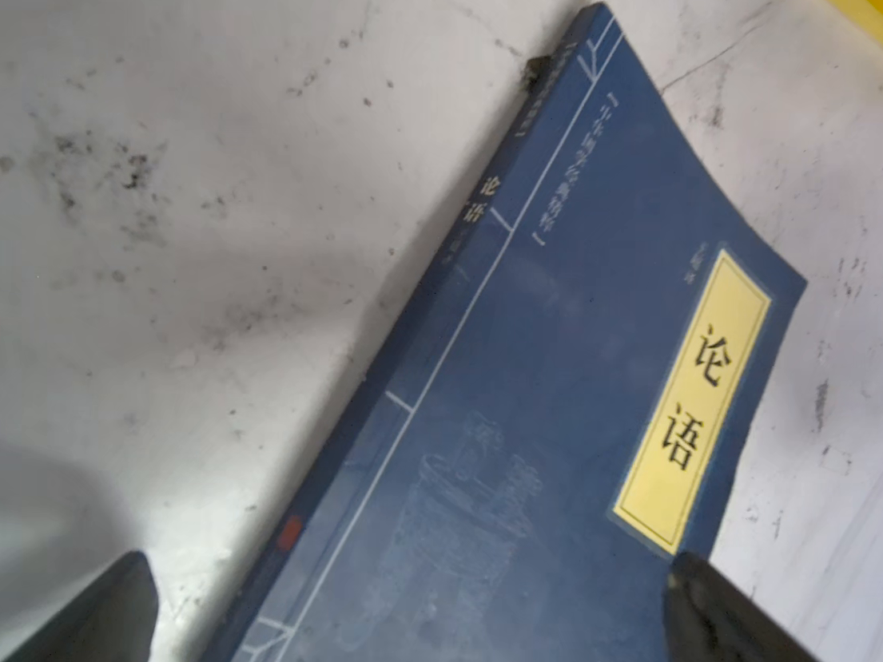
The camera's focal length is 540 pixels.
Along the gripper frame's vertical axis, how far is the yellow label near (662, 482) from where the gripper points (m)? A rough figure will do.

Move 0.05m down.

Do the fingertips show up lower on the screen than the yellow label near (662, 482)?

Yes.

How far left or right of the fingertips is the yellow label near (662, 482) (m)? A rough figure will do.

Something like 0.08m to the right.

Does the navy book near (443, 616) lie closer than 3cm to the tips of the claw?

No

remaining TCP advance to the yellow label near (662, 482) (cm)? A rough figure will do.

7cm from the fingertips.

